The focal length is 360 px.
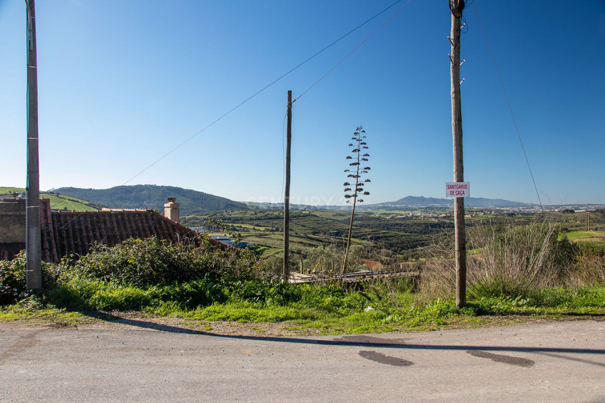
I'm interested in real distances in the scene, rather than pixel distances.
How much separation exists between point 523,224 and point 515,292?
2998 millimetres

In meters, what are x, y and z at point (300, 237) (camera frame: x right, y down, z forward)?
(-0.32, 5.68, 55.81)

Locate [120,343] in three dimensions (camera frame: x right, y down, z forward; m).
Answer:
(-2.36, 1.84, 4.65)

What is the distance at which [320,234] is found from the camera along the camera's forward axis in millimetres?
59281

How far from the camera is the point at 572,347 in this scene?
475 centimetres

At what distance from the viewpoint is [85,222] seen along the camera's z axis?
13.9 meters

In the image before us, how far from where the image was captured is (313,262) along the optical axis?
27.8 m

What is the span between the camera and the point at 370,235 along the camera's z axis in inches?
627

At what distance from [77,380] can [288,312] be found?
11.8 feet

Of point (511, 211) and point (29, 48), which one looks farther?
point (511, 211)

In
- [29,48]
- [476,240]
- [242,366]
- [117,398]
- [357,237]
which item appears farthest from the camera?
[357,237]

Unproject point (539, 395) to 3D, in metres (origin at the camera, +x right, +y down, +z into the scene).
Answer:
(2.28, 1.87, 3.44)

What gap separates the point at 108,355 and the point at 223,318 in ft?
6.96

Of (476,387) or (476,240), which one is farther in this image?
(476,240)

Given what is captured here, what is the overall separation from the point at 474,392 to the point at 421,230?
16.5 m

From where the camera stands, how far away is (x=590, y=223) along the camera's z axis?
13.9 m

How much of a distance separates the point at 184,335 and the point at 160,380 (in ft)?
5.27

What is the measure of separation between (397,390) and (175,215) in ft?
50.2

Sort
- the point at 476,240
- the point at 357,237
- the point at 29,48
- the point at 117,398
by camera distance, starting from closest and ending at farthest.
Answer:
the point at 117,398 < the point at 29,48 < the point at 476,240 < the point at 357,237

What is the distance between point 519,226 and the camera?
972 centimetres

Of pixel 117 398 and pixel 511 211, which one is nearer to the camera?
pixel 117 398

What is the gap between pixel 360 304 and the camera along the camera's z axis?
7.67 metres

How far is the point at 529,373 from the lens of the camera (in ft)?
12.9
